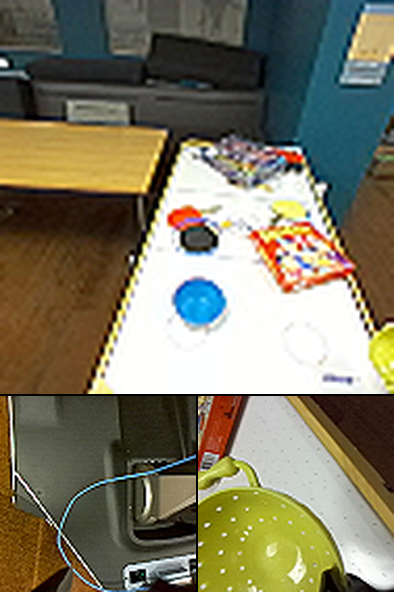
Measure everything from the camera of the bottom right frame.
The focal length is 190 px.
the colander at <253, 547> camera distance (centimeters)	16
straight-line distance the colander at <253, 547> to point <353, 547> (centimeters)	13
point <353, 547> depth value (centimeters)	23
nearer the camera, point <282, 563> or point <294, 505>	point <294, 505>
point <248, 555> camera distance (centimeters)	16
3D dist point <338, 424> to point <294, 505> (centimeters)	112
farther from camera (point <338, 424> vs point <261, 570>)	point <338, 424>
